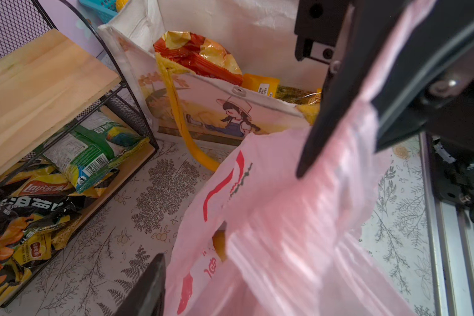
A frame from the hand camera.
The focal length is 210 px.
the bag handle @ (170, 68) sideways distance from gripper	left by 3.9 centimetres
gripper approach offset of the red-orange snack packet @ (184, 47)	25.3 centimetres
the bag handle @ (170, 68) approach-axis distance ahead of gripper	14.5 centimetres
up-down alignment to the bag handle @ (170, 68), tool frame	up by 5.8 centimetres
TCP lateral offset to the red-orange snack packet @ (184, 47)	left by 3.7 centimetres
